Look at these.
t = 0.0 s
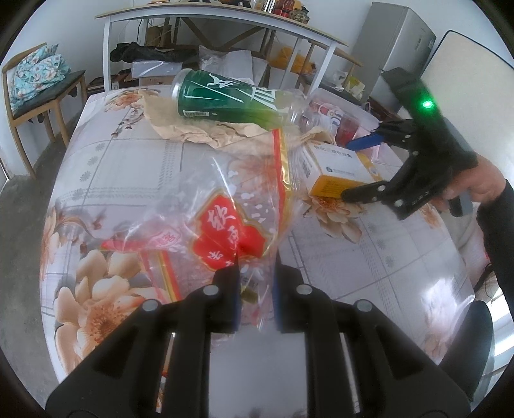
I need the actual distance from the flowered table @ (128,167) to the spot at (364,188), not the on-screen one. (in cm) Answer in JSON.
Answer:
{"estimate_cm": 24.8}
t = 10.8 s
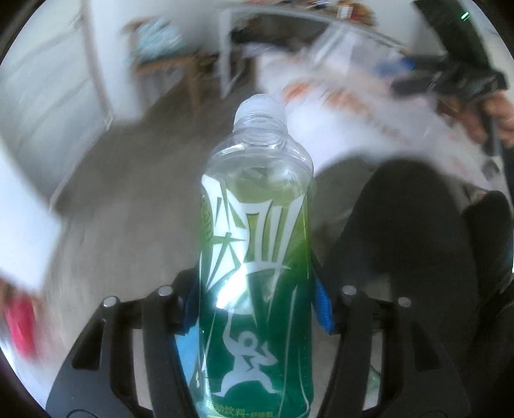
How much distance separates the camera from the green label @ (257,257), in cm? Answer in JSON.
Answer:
{"estimate_cm": 8.9}
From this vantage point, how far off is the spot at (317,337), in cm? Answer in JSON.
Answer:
{"estimate_cm": 47.2}
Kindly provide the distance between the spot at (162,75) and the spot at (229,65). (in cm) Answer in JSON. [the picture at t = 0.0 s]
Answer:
{"estimate_cm": 54.6}
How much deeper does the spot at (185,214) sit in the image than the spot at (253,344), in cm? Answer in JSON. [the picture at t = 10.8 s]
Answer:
{"estimate_cm": 62.2}
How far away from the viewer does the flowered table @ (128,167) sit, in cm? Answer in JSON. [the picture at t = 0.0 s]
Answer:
{"estimate_cm": 16.9}
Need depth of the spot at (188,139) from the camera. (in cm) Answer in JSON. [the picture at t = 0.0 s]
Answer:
{"estimate_cm": 21.4}
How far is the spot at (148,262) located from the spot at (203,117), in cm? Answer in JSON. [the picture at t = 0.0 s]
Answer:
{"estimate_cm": 19.1}
